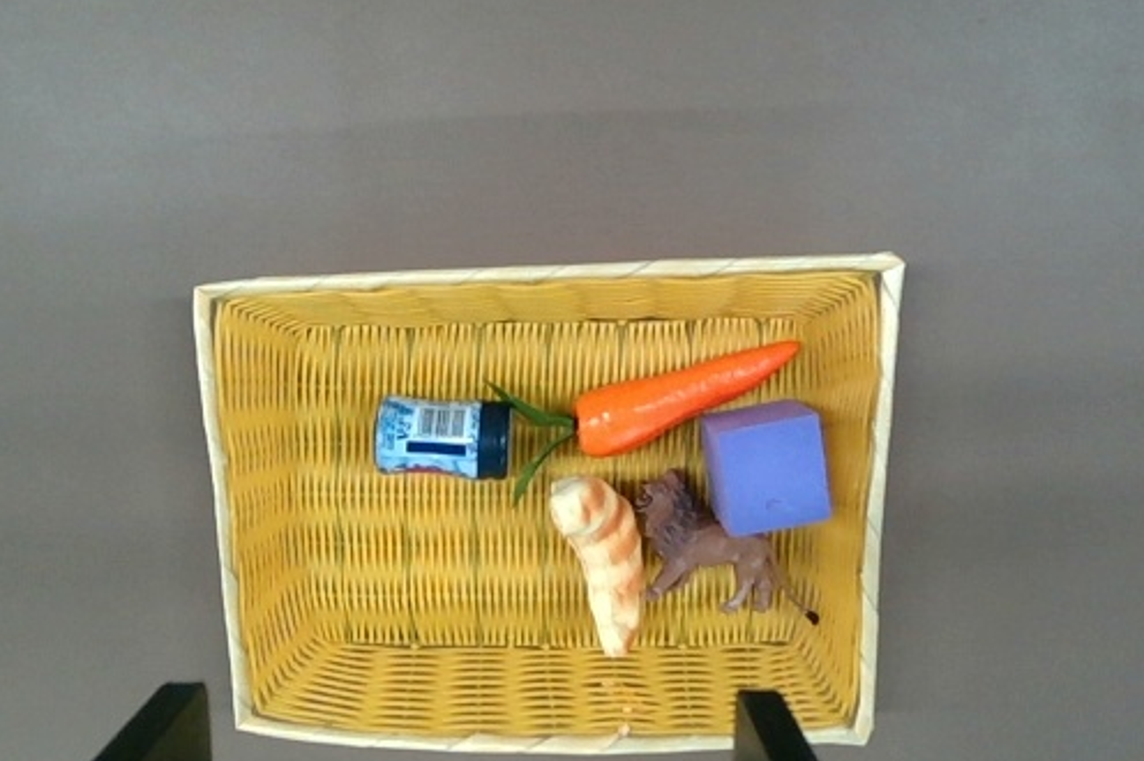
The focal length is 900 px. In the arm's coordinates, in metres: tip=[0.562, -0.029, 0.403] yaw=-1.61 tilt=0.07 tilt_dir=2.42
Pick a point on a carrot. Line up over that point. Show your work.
Carrot: pixel (683, 397)
Spot straight below the gripper: (544, 372)
Offset right in the picture ≈ 0.083 m
Offset up in the picture ≈ -0.013 m
Picture right, in the arm's axes = (cos(yaw), sin(yaw)) = (cos(-1.61), sin(-1.61)) = (-0.039, -0.999)
Picture up, in the arm's axes = (-sin(yaw), cos(yaw)) = (0.999, -0.039)
Move = offset right × picture right + offset up × picture up = 0.083 × (-0.039, -0.999) + (-0.013) × (0.999, -0.039) = (-0.016, -0.082) m
New position = tip + move = (0.562, -0.029) + (-0.016, -0.082) = (0.546, -0.111) m
Distance to move = √((-0.016)² + (-0.082)²) = 0.084 m
Already lined up (within 0.02 m)? 0.084 ≥ 0.02, so no
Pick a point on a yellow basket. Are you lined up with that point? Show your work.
Yellow basket: pixel (236, 520)
Spot straight below the gripper: (544, 372)
Offset right in the picture ≈ -0.184 m
Offset up in the picture ≈ -0.080 m
Picture right, in the arm's axes = (cos(yaw), sin(yaw)) = (cos(-1.61), sin(-1.61)) = (-0.039, -0.999)
Picture up, in the arm's axes = (-sin(yaw), cos(yaw)) = (0.999, -0.039)
Move = offset right × picture right + offset up × picture up = -0.184 × (-0.039, -0.999) + (-0.080) × (0.999, -0.039) = (-0.073, 0.187) m
New position = tip + move = (0.562, -0.029) + (-0.073, 0.187) = (0.489, 0.158) m
Distance to move = √((-0.073)² + 0.187²) = 0.201 m
Lined up (within 0.02 m)? 0.201 ≥ 0.02, so no
